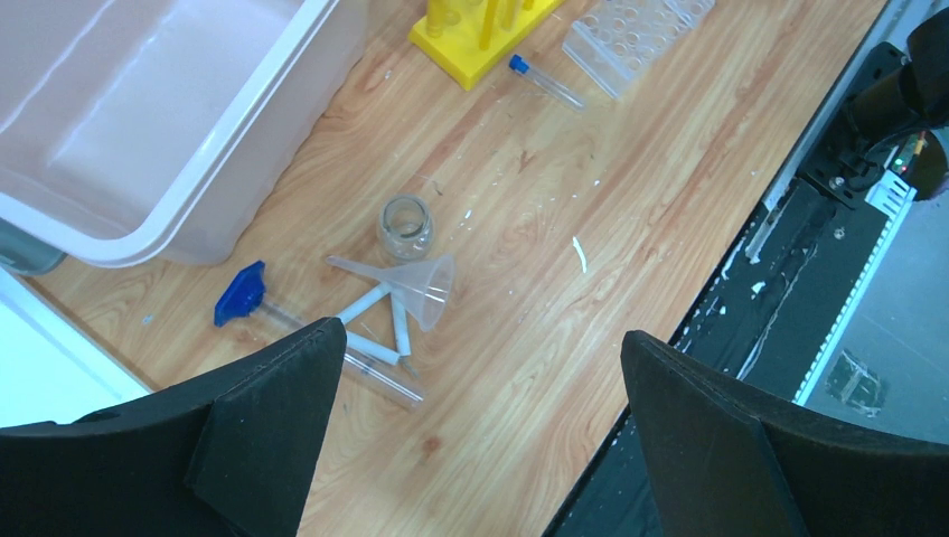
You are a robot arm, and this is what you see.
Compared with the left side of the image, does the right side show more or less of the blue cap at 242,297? Less.
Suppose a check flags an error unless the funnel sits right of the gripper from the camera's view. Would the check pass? No.
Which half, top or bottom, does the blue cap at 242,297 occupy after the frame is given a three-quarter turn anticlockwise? Top.
